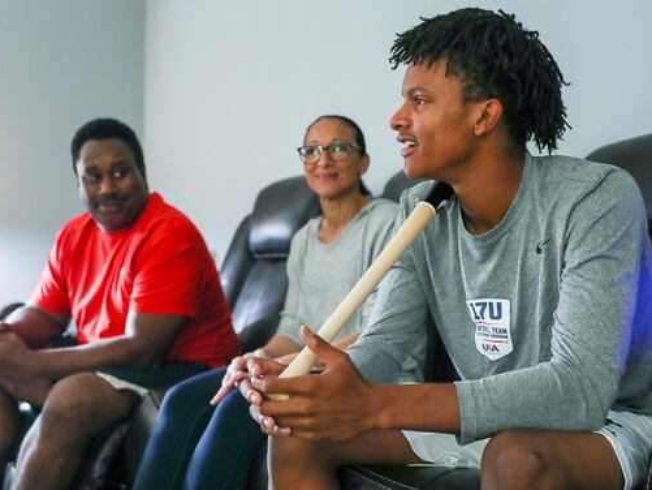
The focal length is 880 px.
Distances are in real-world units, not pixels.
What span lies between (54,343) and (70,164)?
1.46 m

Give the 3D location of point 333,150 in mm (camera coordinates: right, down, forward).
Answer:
(21, -252, 2339)

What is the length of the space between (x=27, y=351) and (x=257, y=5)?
1737 mm

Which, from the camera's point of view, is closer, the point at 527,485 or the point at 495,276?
the point at 527,485

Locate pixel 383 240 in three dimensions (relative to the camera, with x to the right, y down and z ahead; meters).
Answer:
(0.14, -0.01, 2.16)

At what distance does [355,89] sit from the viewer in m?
2.87

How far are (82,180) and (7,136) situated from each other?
139 cm

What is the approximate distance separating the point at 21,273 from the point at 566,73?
2.43m

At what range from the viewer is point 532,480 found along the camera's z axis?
42.3 inches

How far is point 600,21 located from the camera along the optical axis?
212 cm

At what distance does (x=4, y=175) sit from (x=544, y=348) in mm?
2853

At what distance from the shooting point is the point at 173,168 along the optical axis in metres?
3.96

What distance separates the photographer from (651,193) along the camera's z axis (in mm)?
1687

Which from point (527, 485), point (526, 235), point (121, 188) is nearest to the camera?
point (527, 485)

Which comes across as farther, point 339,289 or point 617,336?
point 339,289

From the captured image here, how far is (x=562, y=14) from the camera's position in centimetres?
221

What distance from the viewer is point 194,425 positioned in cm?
182

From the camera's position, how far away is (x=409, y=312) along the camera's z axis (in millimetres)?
1546

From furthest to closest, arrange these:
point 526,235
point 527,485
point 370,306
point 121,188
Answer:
point 121,188 → point 370,306 → point 526,235 → point 527,485

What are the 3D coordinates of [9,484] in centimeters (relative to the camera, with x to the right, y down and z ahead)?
(-80, 61, 222)

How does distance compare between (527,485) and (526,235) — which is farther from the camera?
(526,235)

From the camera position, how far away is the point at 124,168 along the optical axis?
2.42 metres

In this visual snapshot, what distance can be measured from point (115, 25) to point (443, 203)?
2.90 metres
